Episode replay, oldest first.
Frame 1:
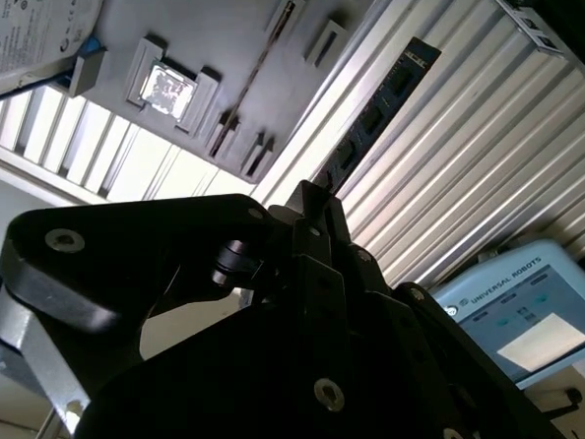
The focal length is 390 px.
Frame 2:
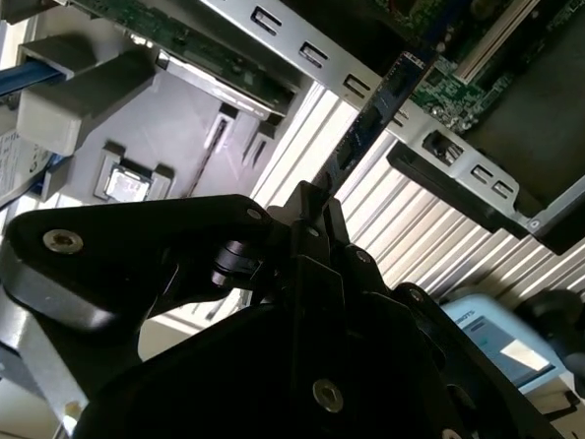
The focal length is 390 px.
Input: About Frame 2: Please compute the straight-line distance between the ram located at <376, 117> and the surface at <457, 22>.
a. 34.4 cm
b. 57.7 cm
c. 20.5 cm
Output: c.
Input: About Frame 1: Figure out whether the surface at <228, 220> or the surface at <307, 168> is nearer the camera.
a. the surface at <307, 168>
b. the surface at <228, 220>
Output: b.
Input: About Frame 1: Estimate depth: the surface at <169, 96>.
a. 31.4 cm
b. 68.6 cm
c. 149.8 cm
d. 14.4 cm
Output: a.
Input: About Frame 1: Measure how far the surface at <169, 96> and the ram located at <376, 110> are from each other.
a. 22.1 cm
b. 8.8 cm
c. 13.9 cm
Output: a.
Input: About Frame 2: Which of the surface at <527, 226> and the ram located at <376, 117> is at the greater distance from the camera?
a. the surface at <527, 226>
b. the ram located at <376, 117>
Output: a.
